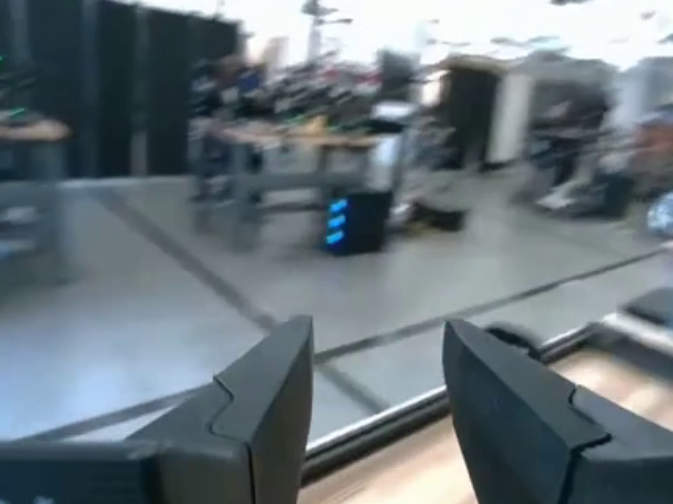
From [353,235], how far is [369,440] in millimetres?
3472

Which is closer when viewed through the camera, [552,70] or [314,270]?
[314,270]

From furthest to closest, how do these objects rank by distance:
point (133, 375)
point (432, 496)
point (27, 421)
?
point (133, 375), point (27, 421), point (432, 496)

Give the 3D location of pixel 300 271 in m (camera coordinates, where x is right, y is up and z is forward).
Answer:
(-0.252, -0.139, 3.587)

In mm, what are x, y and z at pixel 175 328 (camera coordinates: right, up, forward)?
(-805, -384, 2564)

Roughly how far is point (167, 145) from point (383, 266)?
7.730 ft

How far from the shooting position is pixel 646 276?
13.697ft

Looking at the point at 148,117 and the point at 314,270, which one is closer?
the point at 314,270

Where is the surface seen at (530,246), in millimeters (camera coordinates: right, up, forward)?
(1804, 50, 4719)

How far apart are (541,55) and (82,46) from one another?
446.9 cm

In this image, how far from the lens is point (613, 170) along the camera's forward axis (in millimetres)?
5241

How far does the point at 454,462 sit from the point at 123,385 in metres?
1.85

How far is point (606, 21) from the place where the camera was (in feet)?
16.33

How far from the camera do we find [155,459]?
34 millimetres

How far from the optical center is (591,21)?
16.495ft

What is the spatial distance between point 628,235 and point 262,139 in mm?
3981

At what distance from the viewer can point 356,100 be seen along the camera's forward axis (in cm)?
421.6

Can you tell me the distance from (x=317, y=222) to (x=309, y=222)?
0.08 metres

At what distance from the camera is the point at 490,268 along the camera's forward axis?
402.8cm

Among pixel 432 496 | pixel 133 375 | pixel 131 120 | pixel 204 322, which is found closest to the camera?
pixel 432 496

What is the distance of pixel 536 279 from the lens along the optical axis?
385.8cm

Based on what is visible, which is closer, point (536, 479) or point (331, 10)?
point (536, 479)

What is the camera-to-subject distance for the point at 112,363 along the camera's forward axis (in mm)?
2183
